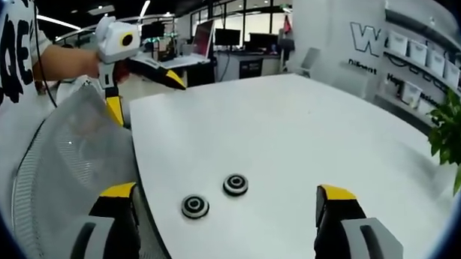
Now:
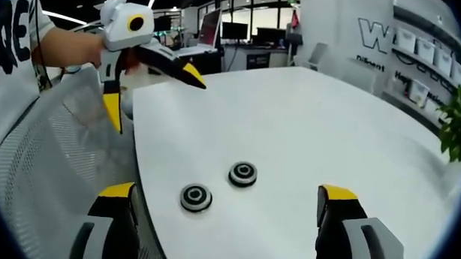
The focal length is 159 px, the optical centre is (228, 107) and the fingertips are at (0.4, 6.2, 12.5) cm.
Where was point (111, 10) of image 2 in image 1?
[105, 28]
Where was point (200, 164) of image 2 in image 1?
[195, 174]
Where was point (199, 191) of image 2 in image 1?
[197, 201]
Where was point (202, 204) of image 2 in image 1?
[200, 212]
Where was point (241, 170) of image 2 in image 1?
[234, 182]
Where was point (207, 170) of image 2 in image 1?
[202, 180]
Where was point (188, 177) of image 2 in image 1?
[186, 186]
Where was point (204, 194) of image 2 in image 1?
[202, 203]
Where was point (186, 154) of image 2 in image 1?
[183, 165]
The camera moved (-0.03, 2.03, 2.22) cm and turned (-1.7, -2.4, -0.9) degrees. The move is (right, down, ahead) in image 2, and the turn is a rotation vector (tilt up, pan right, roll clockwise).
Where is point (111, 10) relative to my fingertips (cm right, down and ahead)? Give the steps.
Same point in image 1: (105, 28)
Lens distortion: too large to triangulate
Estimated depth ≈ 14.8 cm
Right of the camera ≈ -16.6 cm
Down from the camera ≈ -13.9 cm
Offset = (right, down, depth) - fingertips = (-16.6, -13.9, 14.8) - (0.4, 6.2, 12.5) = (-17.0, -20.1, 2.3) cm
Between the fingers? no
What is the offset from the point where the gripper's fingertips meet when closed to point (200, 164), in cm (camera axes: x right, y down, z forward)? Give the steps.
Same point in image 1: (195, 174)
Lens distortion: small
With the camera's turn undone = (195, 174) rotated by (1.7, 2.4, 0.9) degrees = (201, 168)
Disparity in y = 168 - 164 = 4 px, too small to triangulate
Estimated depth ≈ 26.0 cm
Right of the camera ≈ -4.8 cm
Down from the camera ≈ 9.8 cm
Offset = (right, down, depth) - fingertips = (-4.8, 9.8, 26.0) - (0.4, 6.2, 12.5) = (-5.2, 3.6, 13.5) cm
Between the fingers? no
